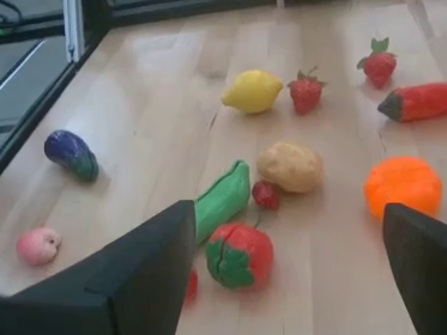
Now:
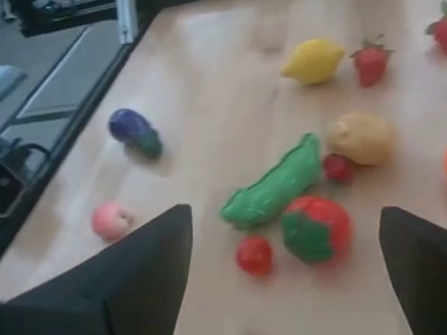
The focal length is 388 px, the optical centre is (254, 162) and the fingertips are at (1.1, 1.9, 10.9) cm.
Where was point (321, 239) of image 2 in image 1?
[244, 266]
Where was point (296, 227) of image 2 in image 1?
[220, 255]
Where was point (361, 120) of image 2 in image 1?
[291, 148]
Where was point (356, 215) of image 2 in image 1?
[278, 242]
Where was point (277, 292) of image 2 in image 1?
[200, 319]
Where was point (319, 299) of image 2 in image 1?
[241, 324]
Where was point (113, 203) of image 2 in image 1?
[42, 229]
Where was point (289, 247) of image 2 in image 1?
[213, 273]
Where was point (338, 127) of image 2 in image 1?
[269, 155]
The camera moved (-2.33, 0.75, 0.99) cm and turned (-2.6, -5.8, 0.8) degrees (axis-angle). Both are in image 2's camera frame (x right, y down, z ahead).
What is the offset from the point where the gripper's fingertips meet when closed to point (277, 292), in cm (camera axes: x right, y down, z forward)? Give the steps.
Match in image 1: (200, 319)
Lens distortion: small
Corrected for the turn = (200, 319) rotated by (2.6, 5.8, -0.8) degrees = (242, 298)
Parallax in x = 242 - 277 = -35 px
Pixels from centre = 242 - 254 = -12 px
Depth = (focal length * move right - pixels from centre * move ahead) / parallax = (388 * (-2.33) - (-12) * 0.99) / (-35) = (-904.04 - (-11.88)) / (-35) = -892.16 / (-35) = 25.5 cm
Right of the camera = (x - centre x) * depth / focal length = (277 - 254) * 25.5 / 388 = 1.5 cm
Down from the camera = (y - centre y) * depth / focal length = (292 - 162) * 25.5 / 388 = 8.5 cm
Offset = (right, down, depth) - fingertips = (1.5, 8.5, 25.5) - (1.1, 1.9, 10.9) = (0.4, 6.6, 14.6) cm
Between the fingers? no
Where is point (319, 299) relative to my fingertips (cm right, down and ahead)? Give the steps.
Match in image 1: (241, 324)
Lens distortion: small
Corrected for the turn = (241, 324) rotated by (2.6, 5.8, -0.8) degrees = (282, 304)
Parallax in x = 282 - 319 = -37 px
Pixels from centre = 282 - 254 = 28 px
Depth = (focal length * move right - pixels from centre * move ahead) / parallax = (388 * (-2.33) - 28 * 0.99) / (-37) = (-904.04 - 27.72) / (-37) = -931.76 / (-37) = 25.2 cm
Right of the camera = (x - centre x) * depth / focal length = (319 - 254) * 25.2 / 388 = 4.2 cm
Down from the camera = (y - centre y) * depth / focal length = (299 - 162) * 25.2 / 388 = 8.9 cm
Offset = (right, down, depth) - fingertips = (4.2, 8.9, 25.2) - (1.1, 1.9, 10.9) = (3.1, 7.0, 14.3) cm
Between the fingers? no
